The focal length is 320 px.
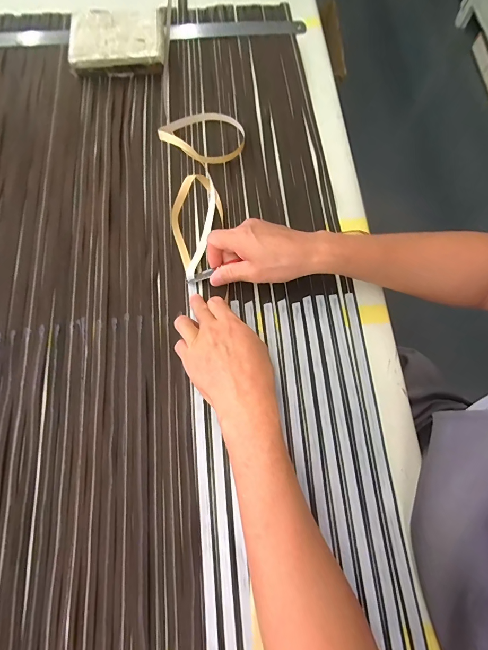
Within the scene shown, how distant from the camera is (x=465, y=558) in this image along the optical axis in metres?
0.246

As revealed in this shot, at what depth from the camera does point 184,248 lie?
1.341ft

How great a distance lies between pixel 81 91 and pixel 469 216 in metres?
1.827

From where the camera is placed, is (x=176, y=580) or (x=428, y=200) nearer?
(x=176, y=580)

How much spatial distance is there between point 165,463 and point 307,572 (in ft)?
0.573

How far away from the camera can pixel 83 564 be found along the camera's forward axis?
12.04 inches

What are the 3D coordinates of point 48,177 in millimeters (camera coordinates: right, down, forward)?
(-274, -207, 445)

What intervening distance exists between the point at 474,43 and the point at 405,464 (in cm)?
237.1

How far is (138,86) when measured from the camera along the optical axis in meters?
0.500

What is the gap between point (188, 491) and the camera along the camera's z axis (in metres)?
0.331

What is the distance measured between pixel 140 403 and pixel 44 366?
0.399ft

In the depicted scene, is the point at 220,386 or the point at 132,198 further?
the point at 132,198

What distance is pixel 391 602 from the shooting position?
296 millimetres

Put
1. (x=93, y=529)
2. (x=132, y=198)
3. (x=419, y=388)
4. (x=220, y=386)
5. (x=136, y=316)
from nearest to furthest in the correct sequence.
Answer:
1. (x=220, y=386)
2. (x=93, y=529)
3. (x=136, y=316)
4. (x=132, y=198)
5. (x=419, y=388)

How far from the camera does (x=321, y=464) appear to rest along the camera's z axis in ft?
1.099

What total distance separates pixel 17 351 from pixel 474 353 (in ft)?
2.198

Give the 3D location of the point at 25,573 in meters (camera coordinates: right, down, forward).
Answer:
(-0.207, 0.236, 0.301)

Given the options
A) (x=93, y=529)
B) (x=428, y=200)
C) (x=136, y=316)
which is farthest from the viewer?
(x=428, y=200)

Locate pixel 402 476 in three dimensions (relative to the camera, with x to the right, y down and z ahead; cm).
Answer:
(16.3, 15.6, 32.7)

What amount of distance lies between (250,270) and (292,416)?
167mm

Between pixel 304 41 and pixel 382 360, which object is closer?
pixel 382 360

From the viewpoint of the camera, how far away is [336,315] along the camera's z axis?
383 mm

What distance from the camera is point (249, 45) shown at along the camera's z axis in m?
0.527
